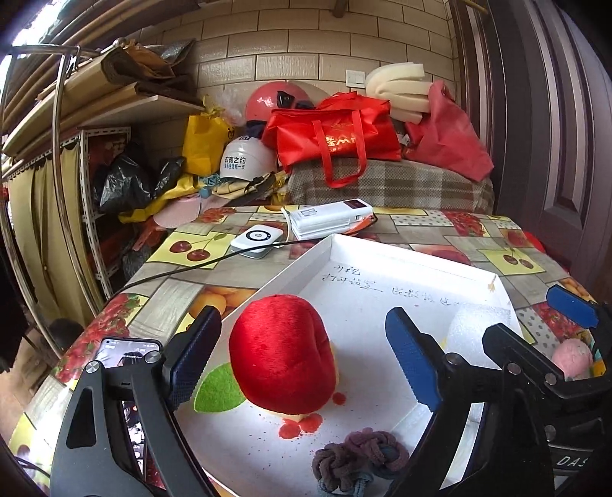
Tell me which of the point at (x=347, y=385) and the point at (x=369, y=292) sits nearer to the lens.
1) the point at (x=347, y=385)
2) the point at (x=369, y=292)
1
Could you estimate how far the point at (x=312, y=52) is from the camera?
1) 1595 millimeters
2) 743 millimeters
2
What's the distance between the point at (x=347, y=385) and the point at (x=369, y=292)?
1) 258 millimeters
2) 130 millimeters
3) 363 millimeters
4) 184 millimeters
2
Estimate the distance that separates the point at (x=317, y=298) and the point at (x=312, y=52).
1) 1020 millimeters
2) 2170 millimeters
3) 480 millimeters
1
